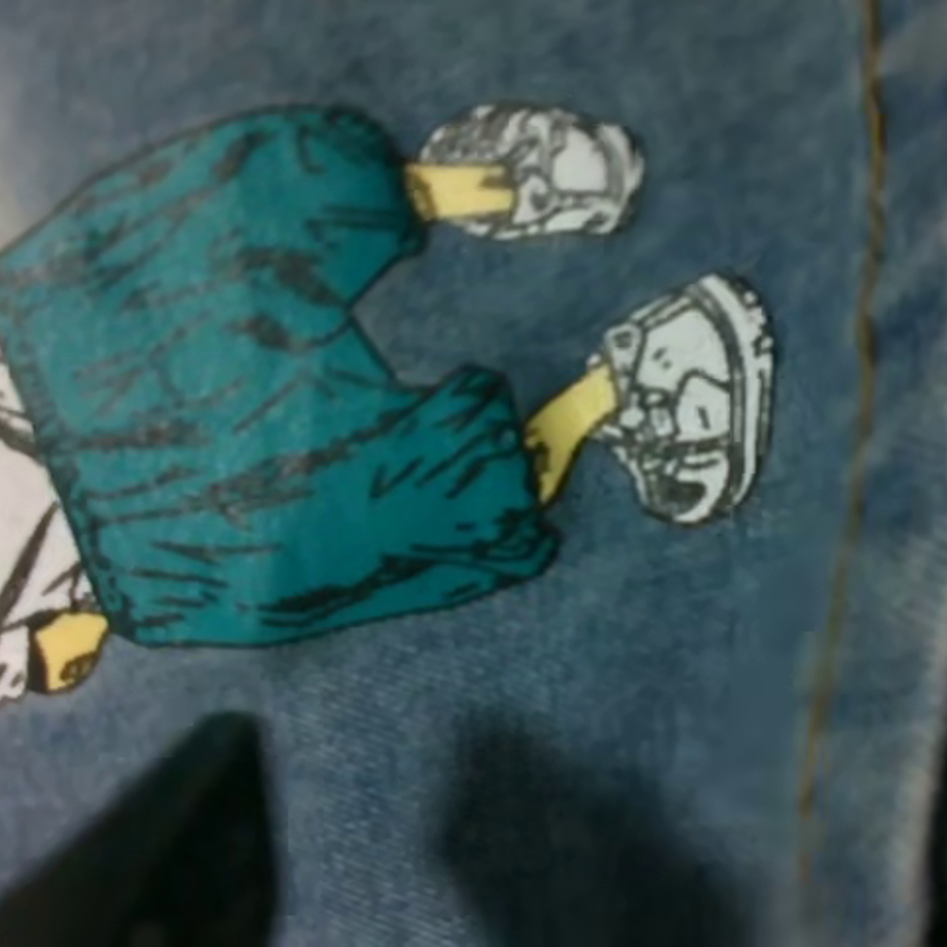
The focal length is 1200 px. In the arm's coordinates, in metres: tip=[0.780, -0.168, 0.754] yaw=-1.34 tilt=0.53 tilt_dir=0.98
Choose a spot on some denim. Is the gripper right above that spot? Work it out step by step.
Denim: at (766, 725)
Where the gripper would land: (607, 769)
Gap right in the image ≈ 0.017 m
Gap up in the image ≈ 0.005 m
Image right, in the arm's axes = (cos(yaw), sin(yaw)) = (cos(-1.34), sin(-1.34)) = (0.229, -0.973)
Image up, in the arm's axes = (-sin(yaw), cos(yaw)) = (0.973, 0.229)
Move = gap right · image right + gap up · image up = 0.017 · (0.229, -0.973) + 0.005 · (0.973, 0.229) = (0.009, -0.015) m
New position = tip + move = (0.780, -0.168) + (0.009, -0.015) = (0.789, -0.183) m
Length of the move = √(0.009² + (-0.015)²) = 0.017 m
Lined up (within 0.02 m)? 0.017 < 0.02, so yes
